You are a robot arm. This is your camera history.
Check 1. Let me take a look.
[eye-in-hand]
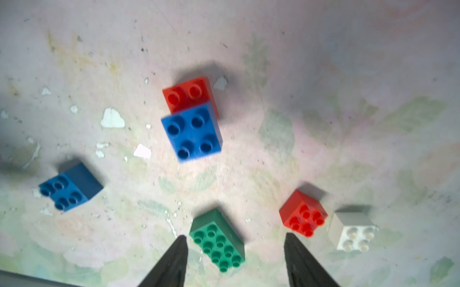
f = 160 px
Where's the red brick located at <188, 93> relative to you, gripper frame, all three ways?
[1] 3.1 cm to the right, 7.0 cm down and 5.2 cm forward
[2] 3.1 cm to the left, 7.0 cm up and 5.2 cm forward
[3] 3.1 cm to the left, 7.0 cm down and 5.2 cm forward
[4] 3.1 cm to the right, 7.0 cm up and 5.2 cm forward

[2] 3.1 cm to the left, 7.0 cm up and 5.2 cm forward

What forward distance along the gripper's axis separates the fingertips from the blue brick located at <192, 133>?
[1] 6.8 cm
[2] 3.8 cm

[2] 3.8 cm

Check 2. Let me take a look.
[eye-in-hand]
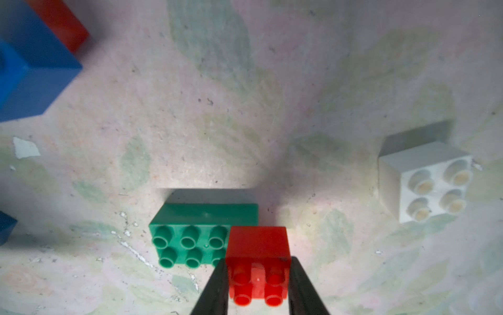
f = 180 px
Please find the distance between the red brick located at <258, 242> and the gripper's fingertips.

1.6 cm

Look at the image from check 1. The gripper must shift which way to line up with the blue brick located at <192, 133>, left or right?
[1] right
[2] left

[2] left

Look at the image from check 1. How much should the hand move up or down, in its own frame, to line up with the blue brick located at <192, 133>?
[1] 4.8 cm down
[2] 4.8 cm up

[2] 4.8 cm up

